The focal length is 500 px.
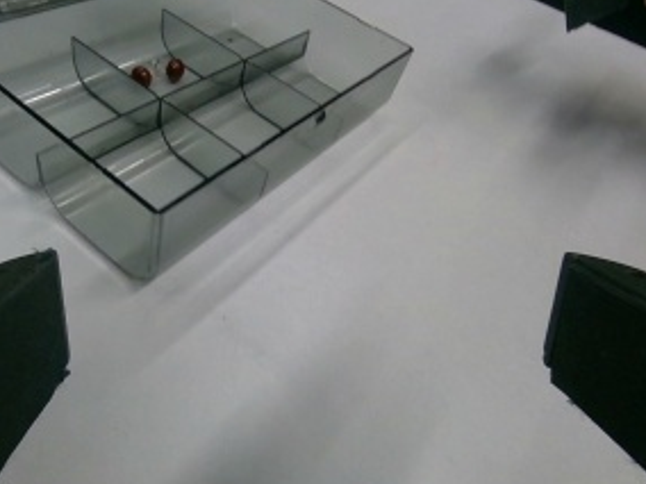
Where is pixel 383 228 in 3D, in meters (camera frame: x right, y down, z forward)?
(0.027, -0.006, 0.235)

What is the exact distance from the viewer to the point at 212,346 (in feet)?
0.56

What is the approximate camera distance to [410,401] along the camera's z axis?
0.593 ft

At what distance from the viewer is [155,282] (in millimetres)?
178

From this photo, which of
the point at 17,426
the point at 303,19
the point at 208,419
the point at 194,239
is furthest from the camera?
the point at 303,19

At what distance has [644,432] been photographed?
0.251 ft

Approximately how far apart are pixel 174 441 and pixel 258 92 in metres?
0.19

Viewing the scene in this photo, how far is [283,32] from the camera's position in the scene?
0.30 metres

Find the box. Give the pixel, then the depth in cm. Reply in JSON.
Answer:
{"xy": [212, 207], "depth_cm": 17.5}

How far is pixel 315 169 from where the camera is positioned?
24.8cm

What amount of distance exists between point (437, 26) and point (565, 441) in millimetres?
334

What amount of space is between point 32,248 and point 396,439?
14.5 cm

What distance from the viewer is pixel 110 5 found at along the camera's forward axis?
0.750 ft

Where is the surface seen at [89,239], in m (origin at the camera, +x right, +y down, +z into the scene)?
(-0.088, -0.001, 0.177)

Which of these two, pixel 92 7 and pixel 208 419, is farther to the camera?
pixel 92 7

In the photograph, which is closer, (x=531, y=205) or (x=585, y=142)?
(x=531, y=205)

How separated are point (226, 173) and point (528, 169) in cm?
21.3

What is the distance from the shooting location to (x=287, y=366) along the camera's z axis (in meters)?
0.17
